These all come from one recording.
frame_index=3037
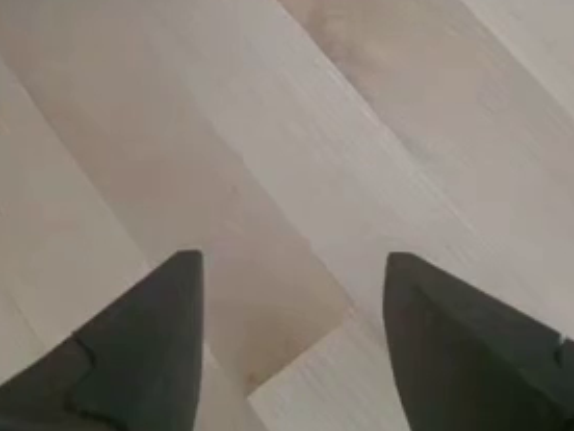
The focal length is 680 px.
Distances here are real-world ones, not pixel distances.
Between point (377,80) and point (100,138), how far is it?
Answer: 10.0 cm.
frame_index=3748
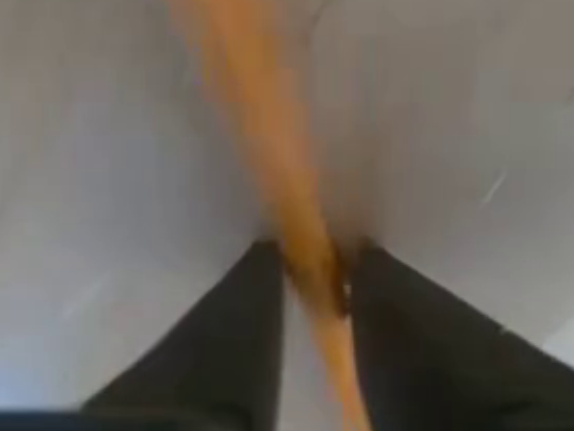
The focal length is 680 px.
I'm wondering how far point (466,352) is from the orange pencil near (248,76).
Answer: 4.0 cm.
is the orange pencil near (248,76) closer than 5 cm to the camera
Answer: No.
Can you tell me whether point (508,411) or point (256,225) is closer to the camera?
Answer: Point (508,411).
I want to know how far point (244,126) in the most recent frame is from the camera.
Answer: 8.4 cm.
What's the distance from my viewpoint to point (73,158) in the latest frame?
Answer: 8.5 cm.
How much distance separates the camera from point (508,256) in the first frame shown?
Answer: 22.0 cm.
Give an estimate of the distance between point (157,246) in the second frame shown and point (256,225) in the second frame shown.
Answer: 1.5 cm.
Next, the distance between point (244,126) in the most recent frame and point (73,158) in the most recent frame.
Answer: 2.2 cm.
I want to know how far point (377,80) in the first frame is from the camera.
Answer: 23.1 cm.
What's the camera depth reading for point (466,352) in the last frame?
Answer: 7.4 cm.
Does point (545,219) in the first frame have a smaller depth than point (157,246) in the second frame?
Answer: No.
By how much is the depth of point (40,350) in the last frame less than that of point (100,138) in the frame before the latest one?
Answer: 13.1 cm.
